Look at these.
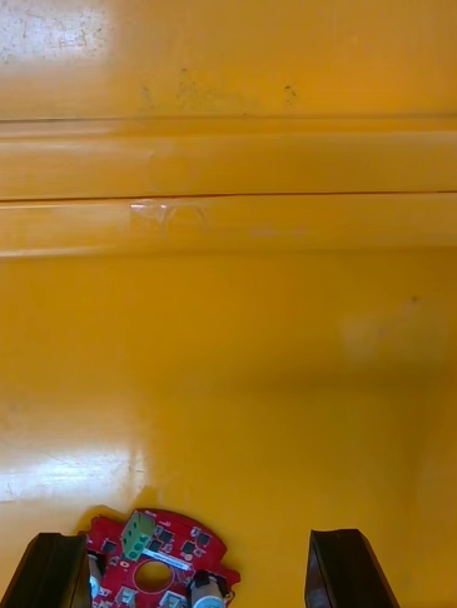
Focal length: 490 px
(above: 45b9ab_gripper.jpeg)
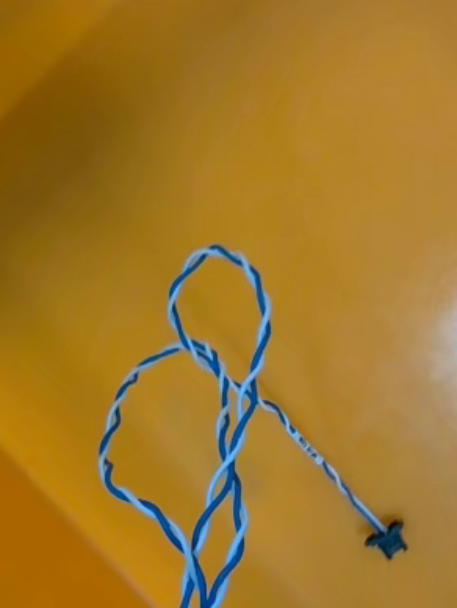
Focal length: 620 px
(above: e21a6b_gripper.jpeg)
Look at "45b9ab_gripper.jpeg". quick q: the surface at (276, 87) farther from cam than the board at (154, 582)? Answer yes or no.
No.

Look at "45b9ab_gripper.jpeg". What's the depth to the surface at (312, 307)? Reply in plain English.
The estimated depth of the surface at (312, 307) from the camera is 21.2 cm.

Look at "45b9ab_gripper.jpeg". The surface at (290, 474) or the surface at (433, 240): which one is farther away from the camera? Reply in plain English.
Ranking the surface at (290, 474) and the surface at (433, 240) by depth, the farther comes out as the surface at (290, 474).

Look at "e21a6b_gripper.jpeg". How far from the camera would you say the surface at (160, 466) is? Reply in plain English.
In camera coordinates, the surface at (160, 466) has a depth of 22.2 cm.

